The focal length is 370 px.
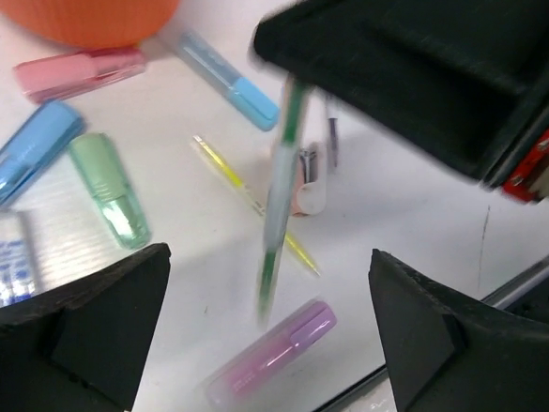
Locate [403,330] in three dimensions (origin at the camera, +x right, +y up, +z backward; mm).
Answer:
(38, -36, -106)

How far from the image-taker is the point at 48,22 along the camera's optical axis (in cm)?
22.8

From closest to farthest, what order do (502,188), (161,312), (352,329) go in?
(502,188), (161,312), (352,329)

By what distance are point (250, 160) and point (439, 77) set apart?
21.7 centimetres

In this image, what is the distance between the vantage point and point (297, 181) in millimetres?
294

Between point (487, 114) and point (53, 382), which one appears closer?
point (53, 382)

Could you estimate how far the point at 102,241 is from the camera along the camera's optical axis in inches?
10.08

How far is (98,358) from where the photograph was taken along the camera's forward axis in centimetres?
9.4

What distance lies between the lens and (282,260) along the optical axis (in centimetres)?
30.2

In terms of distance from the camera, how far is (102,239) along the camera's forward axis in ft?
0.841

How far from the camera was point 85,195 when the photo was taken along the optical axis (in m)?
0.257

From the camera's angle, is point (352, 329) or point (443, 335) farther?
point (352, 329)

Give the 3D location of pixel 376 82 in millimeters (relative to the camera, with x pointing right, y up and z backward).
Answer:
(30, 36, -107)

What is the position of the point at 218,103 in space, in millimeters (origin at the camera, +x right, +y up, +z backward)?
(-46, 84, -306)

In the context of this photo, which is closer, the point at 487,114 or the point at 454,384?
the point at 454,384

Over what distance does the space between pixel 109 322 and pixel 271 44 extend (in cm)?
9.3

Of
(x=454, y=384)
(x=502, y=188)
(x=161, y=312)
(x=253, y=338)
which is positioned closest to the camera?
(x=454, y=384)

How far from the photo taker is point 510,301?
383 mm

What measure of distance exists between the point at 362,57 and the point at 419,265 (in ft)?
0.958

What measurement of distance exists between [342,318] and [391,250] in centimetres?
8.3

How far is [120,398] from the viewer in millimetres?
107

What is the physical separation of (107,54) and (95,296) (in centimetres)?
23.2

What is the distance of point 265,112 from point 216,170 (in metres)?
0.062
